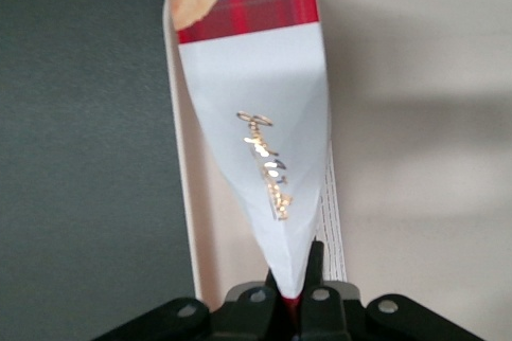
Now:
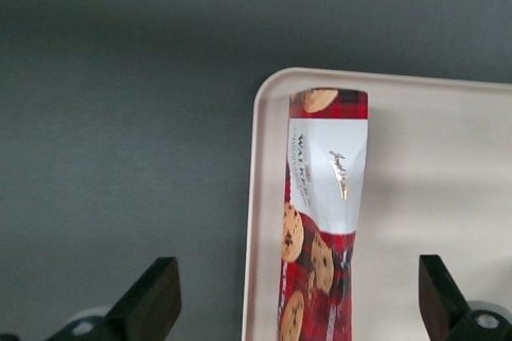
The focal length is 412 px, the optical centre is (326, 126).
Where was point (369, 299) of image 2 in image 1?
hidden
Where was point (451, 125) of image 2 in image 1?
out of view
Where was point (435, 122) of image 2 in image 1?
[490, 8]
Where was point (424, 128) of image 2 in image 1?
[471, 23]
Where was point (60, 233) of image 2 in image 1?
out of view
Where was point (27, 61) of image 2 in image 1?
out of view
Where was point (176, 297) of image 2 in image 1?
on the gripper
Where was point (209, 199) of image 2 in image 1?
[125, 190]
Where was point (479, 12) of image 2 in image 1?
out of view
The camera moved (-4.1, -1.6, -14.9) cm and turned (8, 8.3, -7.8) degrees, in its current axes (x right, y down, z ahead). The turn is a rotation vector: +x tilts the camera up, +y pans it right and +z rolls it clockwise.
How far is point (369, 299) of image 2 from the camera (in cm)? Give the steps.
In image 1: hidden, so can't triangulate
Depth by eye ≈ 35.5 cm
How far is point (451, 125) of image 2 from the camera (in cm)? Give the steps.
In image 1: out of view, so can't triangulate
Depth by eye ≈ 37.3 cm
